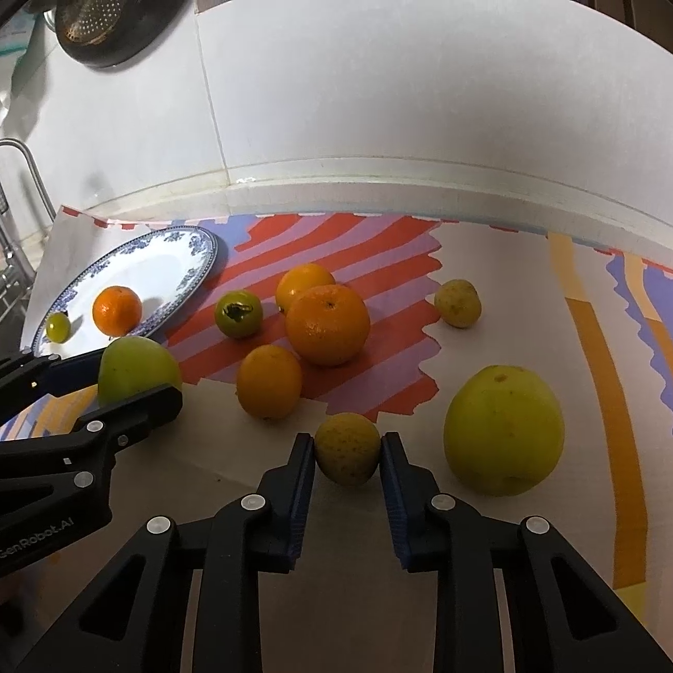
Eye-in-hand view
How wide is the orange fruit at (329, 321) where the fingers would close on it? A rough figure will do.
For the orange fruit at (329, 321), the width is 0.04 meters.

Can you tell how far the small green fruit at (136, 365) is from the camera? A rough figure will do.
As far as I can tell, the small green fruit at (136, 365) is 0.12 meters from the camera.

